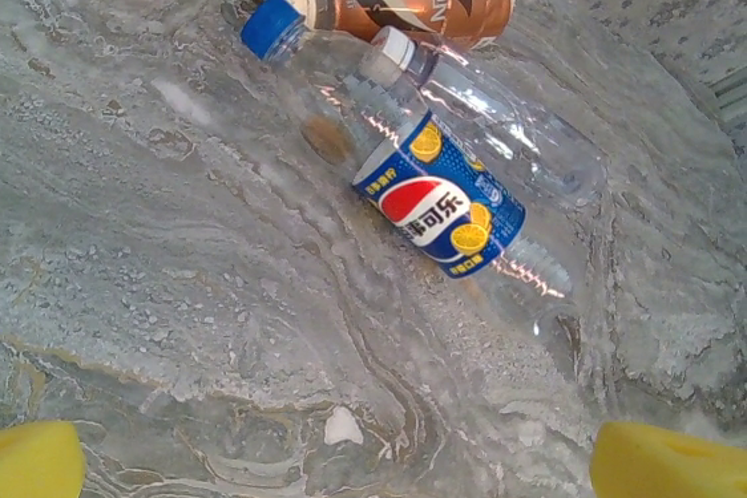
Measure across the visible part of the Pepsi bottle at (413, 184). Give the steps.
Physical size ≈ 5.3 cm
Edge pixels: (383, 213), (460, 142)
Apparent size = √((460 - 383)² + (213 - 142)²) = 105 px
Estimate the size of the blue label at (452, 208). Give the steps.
Physical size ≈ 7.5 cm
Edge pixels: (394, 152), (499, 254)
Apparent size = √((499 - 394)² + (254 - 152)²) = 146 px
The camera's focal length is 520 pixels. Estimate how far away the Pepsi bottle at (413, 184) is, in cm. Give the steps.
Distance from the camera = focal length × physical size / apparent size = 520 × 5.3 / 105 = 26.2 cm
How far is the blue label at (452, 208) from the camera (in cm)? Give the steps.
Distance from the camera = focal length × physical size / apparent size = 520 × 7.5 / 146 = 26.7 cm
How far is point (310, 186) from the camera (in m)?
0.29
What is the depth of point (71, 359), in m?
0.20
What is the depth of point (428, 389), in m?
0.28
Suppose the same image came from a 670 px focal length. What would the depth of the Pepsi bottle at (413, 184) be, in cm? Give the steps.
Distance from the camera = focal length × physical size / apparent size = 670 × 5.3 / 105 = 33.8 cm
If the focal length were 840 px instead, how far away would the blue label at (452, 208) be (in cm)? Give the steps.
Distance from the camera = focal length × physical size / apparent size = 840 × 7.5 / 146 = 43.2 cm
